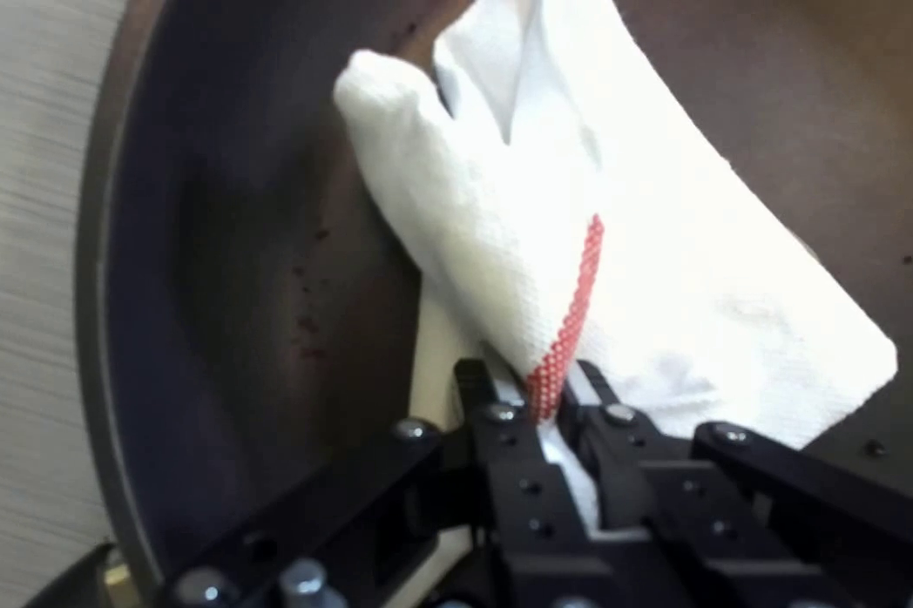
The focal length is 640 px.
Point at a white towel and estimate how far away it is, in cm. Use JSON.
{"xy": [605, 255], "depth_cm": 15.6}
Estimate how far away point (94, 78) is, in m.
0.18
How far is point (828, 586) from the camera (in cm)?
7.7
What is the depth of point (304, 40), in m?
0.17
